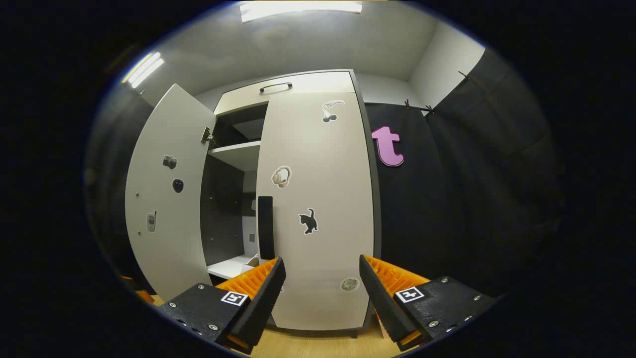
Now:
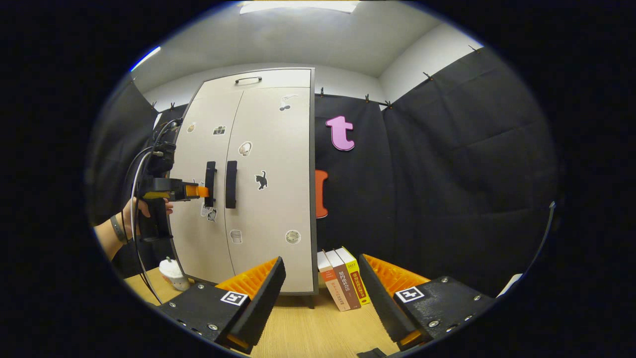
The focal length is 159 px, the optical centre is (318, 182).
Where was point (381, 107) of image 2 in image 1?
[424, 113]
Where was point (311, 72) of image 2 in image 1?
[351, 74]
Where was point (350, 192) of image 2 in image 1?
[403, 214]
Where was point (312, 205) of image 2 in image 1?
[378, 249]
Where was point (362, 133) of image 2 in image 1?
[410, 145]
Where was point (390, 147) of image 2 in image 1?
[440, 159]
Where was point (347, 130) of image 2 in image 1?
[393, 142]
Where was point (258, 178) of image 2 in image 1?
[304, 218]
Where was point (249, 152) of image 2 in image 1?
[287, 181]
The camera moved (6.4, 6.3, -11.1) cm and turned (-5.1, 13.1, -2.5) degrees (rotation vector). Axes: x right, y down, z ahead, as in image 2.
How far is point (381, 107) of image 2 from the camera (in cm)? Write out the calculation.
Same point in image 1: (424, 113)
Lens distortion: too large to triangulate
Depth by eye ≈ 109.5 cm
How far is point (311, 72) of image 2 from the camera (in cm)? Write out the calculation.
Same point in image 1: (351, 74)
Lens distortion: too large to triangulate
Depth by eye ≈ 52.1 cm
